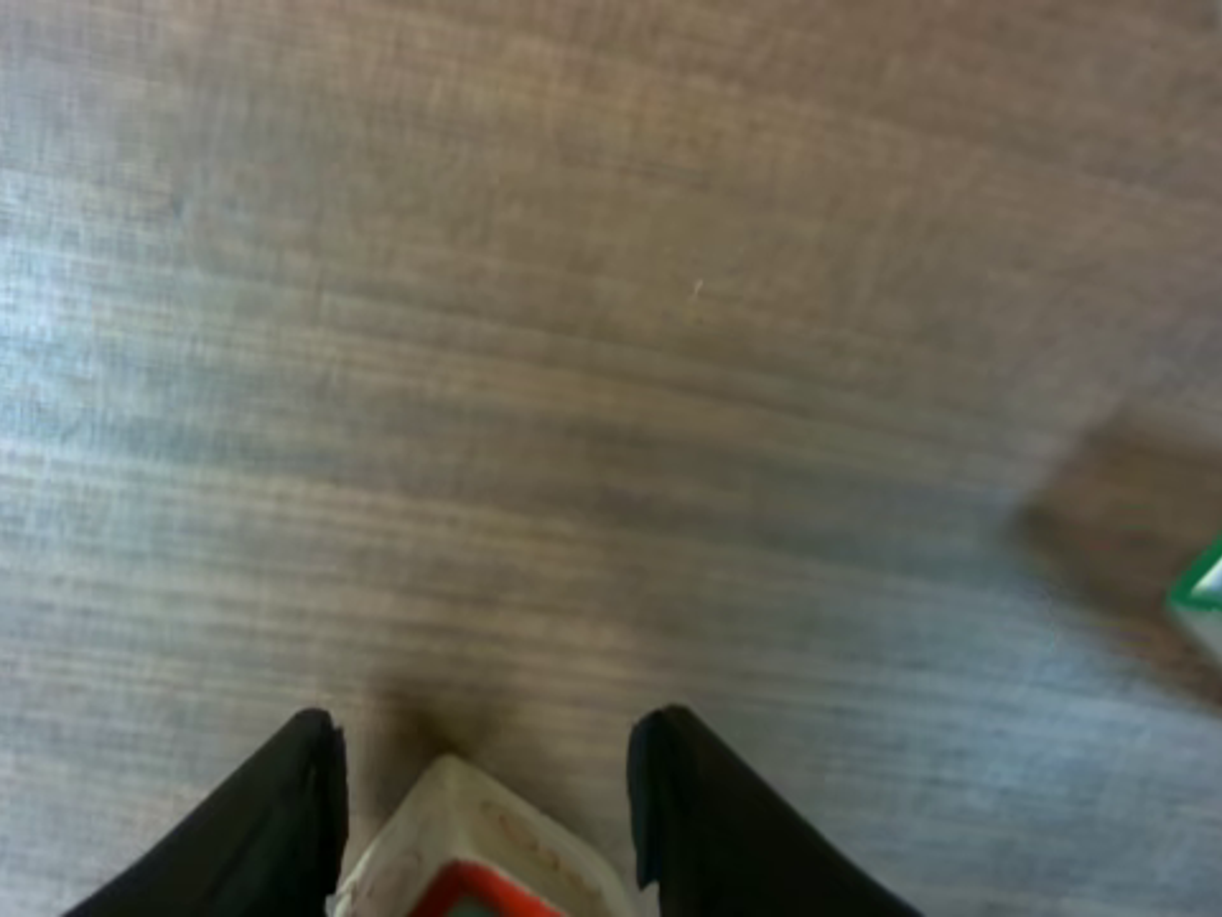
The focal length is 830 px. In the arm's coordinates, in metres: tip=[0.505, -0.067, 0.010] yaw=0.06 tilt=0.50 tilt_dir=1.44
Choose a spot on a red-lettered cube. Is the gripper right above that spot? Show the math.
Red-lettered cube: pixel (479, 877)
Spot straight below the gripper: (477, 703)
Error right in the image ≈ -0.002 m
Error up in the image ≈ -0.013 m
Image right, in the arm's axes = (cos(yaw), sin(yaw)) = (cos(0.06), sin(0.06)) = (0.998, 0.060)
Image up, in the arm's axes = (-sin(yaw), cos(yaw)) = (-0.060, 0.998)
Move = error right × image right + error up × image up = -0.002 × (0.998, 0.060) + (-0.013) × (-0.060, 0.998) = (-0.001, -0.013) m
Goal = tip + move = (0.505, -0.067) + (-0.001, -0.013) = (0.504, -0.080) m
Distance to move = √((-0.001)² + (-0.013)²) = 0.013 m
Lined up (within 0.02 m)? 0.013 < 0.02, so yes
